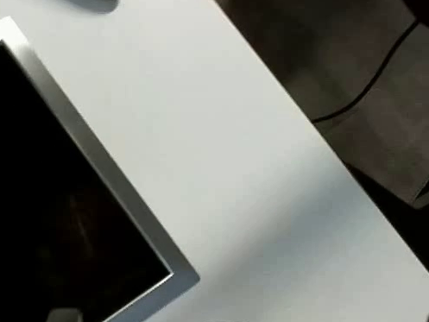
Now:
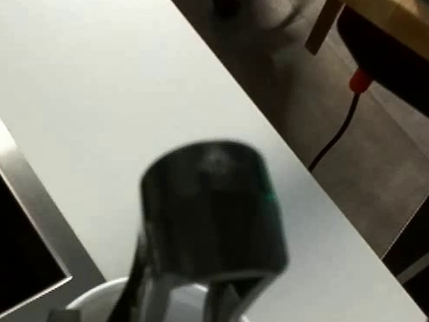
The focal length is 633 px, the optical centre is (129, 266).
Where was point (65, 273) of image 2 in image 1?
[168, 270]
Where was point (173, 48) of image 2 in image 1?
[237, 73]
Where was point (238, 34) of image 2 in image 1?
out of view
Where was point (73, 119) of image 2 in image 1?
[163, 148]
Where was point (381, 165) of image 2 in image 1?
out of view
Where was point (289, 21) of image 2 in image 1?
out of view
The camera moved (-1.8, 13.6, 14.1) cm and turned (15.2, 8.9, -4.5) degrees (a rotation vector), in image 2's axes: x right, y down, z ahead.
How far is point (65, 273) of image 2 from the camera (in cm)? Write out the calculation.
In image 1: (168, 270)
Lens distortion: small
With the camera's turn undone = (168, 270) rotated by (-15.2, -8.9, 4.5) degrees = (61, 442)
Parallax in y = 442 − 273 = 169 px
Pixels from centre = 442 − 266 = 176 px
Depth = (focal length × move down − pixels from centre × move ahead) / parallax = (633 × 13.6 − 176 × 14.1) / 169 = (8608.8 − 2481.6) / 169 = 6127.2 / 169 = 36.3 cm
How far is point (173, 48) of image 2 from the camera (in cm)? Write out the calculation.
In image 1: (237, 73)
Lens distortion: small
With the camera's turn undone = (237, 73) rotated by (-15.2, -8.9, 4.5) degrees = (142, 253)
Parallax in y = 253 − 48 = 205 px
Pixels from centre = 253 − 266 = -13 px
Depth = (focal length × move down − pixels from centre × move ahead) / parallax = (633 × 13.6 − (-13) × 14.1) / 205 = (8608.8 − (-183.3)) / 205 = 8792.1 / 205 = 42.9 cm
